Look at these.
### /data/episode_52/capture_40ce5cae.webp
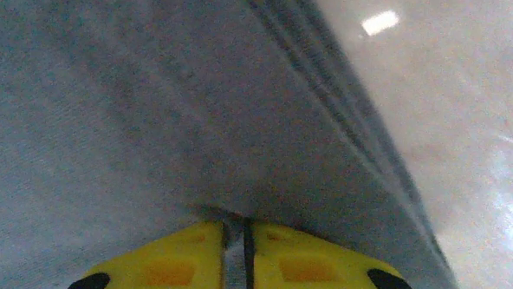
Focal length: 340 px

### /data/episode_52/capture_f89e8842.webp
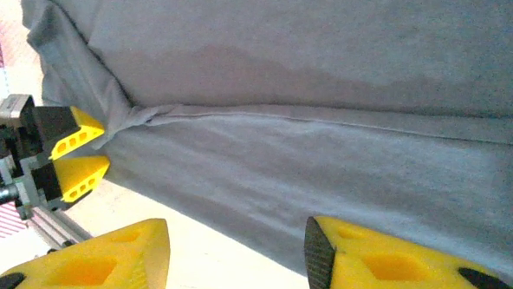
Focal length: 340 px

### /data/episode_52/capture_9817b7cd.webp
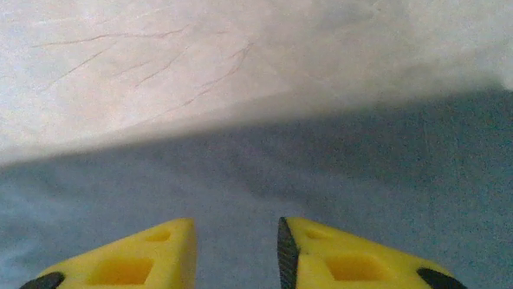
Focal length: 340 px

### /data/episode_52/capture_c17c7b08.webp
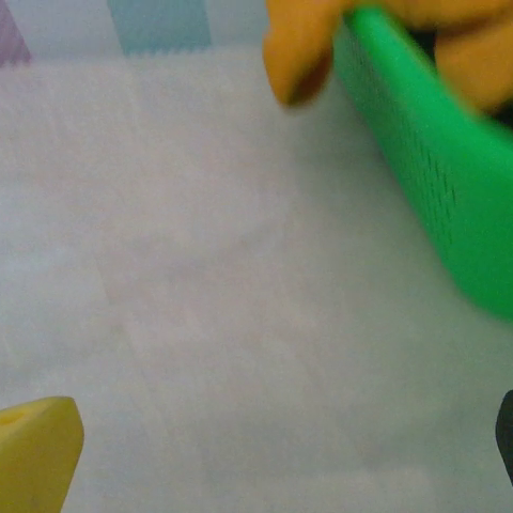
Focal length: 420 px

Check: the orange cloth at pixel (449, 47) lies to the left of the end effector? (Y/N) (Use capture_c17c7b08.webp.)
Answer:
N
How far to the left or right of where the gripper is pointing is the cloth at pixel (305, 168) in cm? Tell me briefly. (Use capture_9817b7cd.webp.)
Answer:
Should be 2.3 cm right.
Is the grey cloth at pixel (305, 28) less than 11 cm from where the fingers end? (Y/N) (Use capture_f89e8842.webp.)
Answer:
N
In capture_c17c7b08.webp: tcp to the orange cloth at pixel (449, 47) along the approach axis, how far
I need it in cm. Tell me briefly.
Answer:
13.6 cm from the fingertips.
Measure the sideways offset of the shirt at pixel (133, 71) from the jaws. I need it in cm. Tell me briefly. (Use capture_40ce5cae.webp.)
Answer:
1.9 cm left, approximately.
